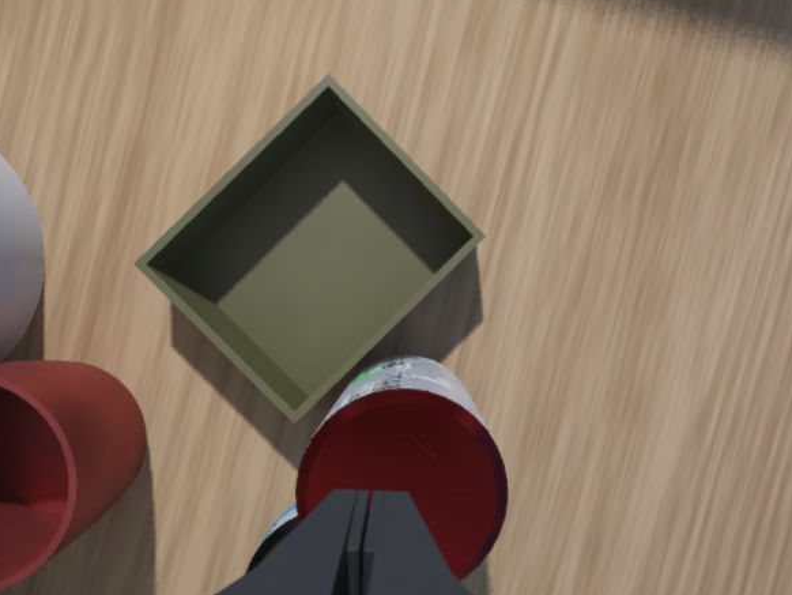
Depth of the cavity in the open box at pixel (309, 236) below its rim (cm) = 4
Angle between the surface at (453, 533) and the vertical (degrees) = 90
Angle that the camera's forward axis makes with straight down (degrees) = 1
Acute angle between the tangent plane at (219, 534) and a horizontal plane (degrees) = 0
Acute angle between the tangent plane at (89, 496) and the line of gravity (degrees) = 0
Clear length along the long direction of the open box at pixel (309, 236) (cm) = 10
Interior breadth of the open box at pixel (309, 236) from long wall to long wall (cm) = 9
